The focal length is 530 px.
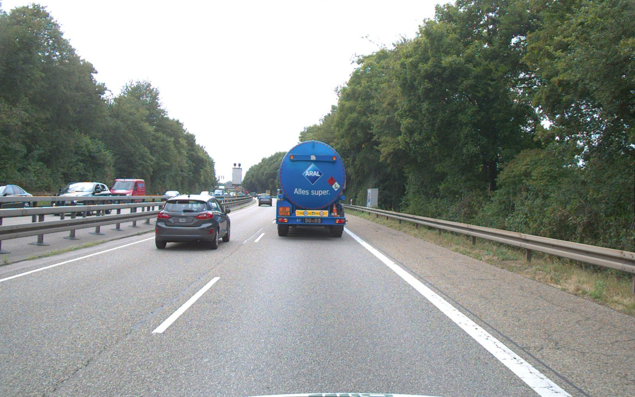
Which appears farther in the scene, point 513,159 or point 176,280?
point 513,159

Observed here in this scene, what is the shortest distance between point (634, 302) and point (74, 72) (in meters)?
54.3

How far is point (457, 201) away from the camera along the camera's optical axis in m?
28.3

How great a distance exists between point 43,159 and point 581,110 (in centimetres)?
5333

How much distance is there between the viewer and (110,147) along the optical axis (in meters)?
75.2

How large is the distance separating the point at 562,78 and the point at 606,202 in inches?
139

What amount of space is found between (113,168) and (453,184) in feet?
191

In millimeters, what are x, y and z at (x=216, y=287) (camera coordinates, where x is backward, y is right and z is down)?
(-8931, -1777, 1475)

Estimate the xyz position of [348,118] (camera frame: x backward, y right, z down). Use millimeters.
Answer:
(-46812, 2283, -6383)

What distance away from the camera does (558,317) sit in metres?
6.87

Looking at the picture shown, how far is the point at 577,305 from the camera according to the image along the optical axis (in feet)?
25.6

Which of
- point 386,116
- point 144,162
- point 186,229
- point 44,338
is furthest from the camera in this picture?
point 144,162

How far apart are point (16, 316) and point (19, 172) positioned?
4976 cm

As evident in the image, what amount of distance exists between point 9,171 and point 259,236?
35.1m

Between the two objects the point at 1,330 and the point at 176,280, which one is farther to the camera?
the point at 176,280

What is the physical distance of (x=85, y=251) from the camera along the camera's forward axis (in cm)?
1385

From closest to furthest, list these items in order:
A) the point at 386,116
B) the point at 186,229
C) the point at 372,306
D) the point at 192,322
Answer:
the point at 192,322, the point at 372,306, the point at 186,229, the point at 386,116

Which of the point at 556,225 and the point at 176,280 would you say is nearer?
the point at 176,280

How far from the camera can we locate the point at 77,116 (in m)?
58.8

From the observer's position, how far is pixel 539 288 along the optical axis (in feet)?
30.5

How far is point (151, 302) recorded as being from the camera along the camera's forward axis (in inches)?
295

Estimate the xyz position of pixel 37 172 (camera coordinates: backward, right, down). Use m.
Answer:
(-51.11, -27.30, -2.05)

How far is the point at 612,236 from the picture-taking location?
14177 mm
